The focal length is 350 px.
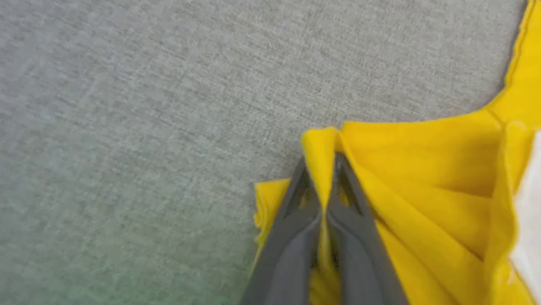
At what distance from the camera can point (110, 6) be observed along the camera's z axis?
11.2cm

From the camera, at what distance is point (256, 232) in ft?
0.317

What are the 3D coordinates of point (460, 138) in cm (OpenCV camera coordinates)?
(6.0, -0.5, 10.4)

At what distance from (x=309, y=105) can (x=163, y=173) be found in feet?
0.156

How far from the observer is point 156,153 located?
0.329 ft

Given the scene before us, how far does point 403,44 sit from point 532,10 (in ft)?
0.230

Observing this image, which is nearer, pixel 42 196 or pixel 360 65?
pixel 42 196

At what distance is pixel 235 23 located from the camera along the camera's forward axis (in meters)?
0.115

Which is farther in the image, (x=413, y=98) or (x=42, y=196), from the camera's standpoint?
(x=413, y=98)

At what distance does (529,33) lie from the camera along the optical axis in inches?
5.16

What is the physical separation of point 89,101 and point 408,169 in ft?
0.310

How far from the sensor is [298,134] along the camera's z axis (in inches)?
4.18

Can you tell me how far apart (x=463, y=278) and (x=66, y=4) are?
140mm

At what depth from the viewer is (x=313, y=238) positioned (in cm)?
8.0

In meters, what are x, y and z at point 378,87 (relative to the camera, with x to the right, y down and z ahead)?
(0.037, -0.022, 0.116)

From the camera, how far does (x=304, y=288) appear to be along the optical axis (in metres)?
0.069

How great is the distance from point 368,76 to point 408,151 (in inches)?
1.20

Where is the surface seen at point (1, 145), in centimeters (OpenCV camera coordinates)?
(-7.0, -0.2, 9.6)

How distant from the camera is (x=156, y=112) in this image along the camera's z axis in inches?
4.07
